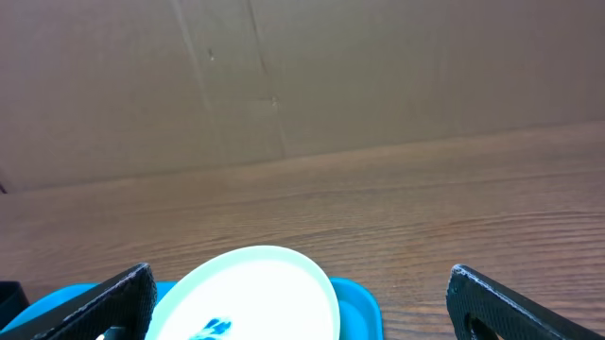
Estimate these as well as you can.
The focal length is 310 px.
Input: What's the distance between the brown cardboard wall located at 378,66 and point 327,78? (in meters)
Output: 0.10
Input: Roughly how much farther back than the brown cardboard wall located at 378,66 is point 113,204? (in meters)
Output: 0.08
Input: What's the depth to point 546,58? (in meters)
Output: 0.51
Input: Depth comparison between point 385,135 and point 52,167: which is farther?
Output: point 52,167
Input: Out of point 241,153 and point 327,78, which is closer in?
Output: point 327,78
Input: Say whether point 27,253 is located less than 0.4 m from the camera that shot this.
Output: No
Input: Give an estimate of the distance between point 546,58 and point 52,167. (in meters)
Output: 1.11
